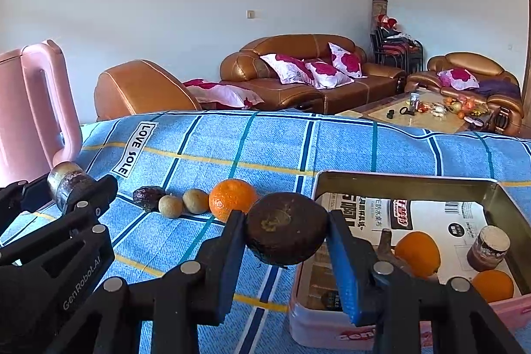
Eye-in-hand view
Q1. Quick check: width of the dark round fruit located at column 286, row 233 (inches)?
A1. 1.3 in

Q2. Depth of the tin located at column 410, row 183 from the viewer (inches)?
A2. 9.5 in

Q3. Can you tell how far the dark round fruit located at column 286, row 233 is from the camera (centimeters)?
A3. 10.3 cm

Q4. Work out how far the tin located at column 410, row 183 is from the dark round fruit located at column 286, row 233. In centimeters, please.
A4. 18.8 cm

